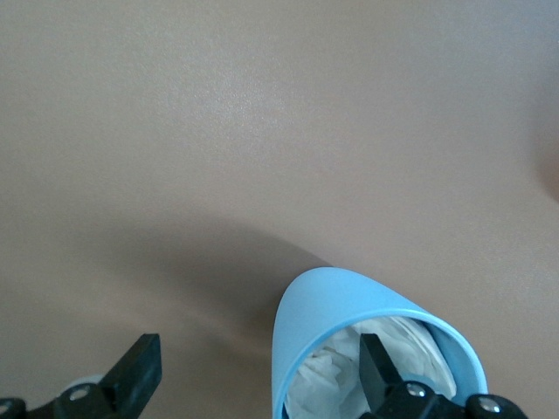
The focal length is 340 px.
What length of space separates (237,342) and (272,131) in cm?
13.7

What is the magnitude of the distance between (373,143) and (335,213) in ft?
0.17

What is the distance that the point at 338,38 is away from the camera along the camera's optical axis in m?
0.20

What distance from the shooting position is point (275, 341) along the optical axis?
6.84 inches

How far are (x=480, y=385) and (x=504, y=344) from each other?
9.9 centimetres

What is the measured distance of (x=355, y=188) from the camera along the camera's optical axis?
217mm

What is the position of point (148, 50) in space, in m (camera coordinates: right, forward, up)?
(-0.078, 0.196, 0.095)

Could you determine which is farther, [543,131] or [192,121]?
[543,131]

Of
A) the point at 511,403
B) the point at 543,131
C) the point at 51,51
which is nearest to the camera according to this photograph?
the point at 511,403

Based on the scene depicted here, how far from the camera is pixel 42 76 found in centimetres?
19.2

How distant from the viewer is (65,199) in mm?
200

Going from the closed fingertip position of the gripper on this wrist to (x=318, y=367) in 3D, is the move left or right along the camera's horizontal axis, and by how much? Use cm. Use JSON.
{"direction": "right", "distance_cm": 2.7}

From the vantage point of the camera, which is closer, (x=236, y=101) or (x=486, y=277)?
(x=236, y=101)

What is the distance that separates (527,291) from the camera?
23.7cm

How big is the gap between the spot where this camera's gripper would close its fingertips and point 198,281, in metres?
0.07

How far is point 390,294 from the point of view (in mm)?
174

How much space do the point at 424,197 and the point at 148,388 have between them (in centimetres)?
19.0

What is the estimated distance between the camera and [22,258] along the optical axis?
0.661 ft

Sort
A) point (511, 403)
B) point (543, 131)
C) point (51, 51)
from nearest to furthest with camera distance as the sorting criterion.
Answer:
1. point (511, 403)
2. point (51, 51)
3. point (543, 131)

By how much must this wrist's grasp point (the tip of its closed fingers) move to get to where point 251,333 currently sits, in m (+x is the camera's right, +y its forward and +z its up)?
(-0.009, 0.056, -0.017)

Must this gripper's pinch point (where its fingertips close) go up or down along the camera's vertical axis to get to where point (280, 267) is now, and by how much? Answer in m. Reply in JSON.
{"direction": "up", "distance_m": 0.027}

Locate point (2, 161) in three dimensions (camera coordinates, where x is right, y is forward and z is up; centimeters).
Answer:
(-16.2, 19.5, 3.0)

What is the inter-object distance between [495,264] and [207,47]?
0.24 metres

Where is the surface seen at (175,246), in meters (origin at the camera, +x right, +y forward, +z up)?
(-0.066, 0.210, -0.021)

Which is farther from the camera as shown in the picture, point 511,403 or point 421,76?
point 421,76

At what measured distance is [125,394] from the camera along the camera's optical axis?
11.8cm

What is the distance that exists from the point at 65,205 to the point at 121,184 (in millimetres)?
36
